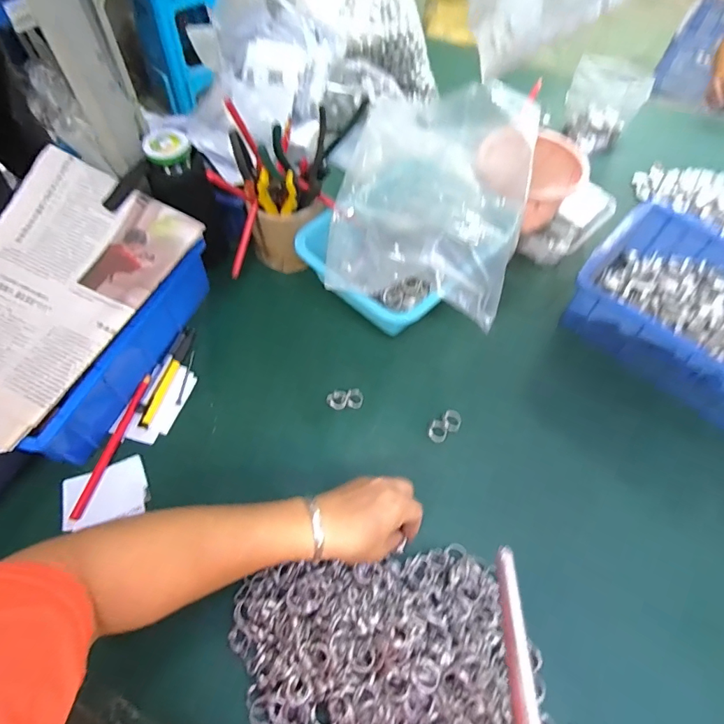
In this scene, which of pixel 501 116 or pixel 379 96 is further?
pixel 379 96

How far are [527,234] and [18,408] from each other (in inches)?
25.32

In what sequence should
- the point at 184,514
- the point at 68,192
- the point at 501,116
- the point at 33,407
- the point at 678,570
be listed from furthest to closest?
the point at 501,116 → the point at 68,192 → the point at 678,570 → the point at 33,407 → the point at 184,514

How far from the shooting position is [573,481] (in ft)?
1.63

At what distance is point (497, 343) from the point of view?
56.1 cm

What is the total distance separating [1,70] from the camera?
0.96 m

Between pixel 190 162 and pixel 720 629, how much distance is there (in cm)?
71.0

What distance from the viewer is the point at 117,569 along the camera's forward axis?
0.30 meters

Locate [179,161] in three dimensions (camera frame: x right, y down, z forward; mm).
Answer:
(-203, -223, 493)

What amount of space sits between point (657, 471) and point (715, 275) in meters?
0.27

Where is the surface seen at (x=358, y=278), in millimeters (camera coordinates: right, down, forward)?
(-4, -96, 510)

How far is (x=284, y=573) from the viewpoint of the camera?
15.70 inches

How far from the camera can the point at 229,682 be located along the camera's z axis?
1.203 feet

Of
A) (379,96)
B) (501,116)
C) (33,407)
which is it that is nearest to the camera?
(33,407)

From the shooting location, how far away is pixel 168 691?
14.38 inches

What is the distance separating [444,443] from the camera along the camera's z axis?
49.5cm

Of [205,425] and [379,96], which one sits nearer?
[205,425]

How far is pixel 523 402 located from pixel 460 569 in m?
0.21

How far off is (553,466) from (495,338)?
16.7cm

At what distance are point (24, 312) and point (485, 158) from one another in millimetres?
575

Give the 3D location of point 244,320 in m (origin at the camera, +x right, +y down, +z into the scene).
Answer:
(-0.154, -0.054, 0.575)

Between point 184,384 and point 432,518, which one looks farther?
point 184,384

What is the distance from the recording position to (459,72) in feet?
3.43
